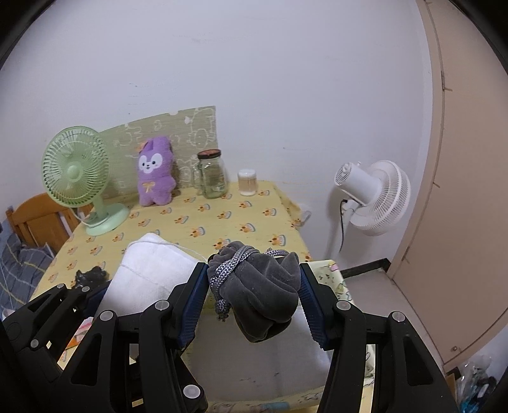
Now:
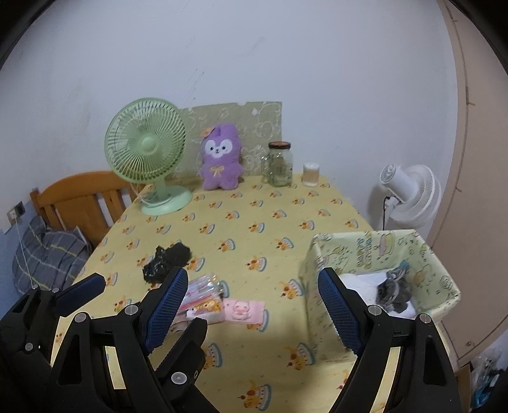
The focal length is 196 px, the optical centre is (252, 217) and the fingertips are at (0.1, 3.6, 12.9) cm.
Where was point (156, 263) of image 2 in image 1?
[77, 285]
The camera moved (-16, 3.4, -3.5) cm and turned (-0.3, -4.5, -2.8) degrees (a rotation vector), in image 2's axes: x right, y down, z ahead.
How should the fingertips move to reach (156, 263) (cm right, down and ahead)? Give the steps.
Match in image 1: (77, 285)
Lens distortion: too large to triangulate
Depth ~ 31.1 cm
Right of the camera ~ -17.0 cm
Down from the camera ~ 8.1 cm
Offset = (right, down, depth) - fingertips = (-17.0, 8.1, 31.1) - (0.1, 3.6, 12.9) = (-17.1, 4.5, 18.2) cm
Between the fingers? no
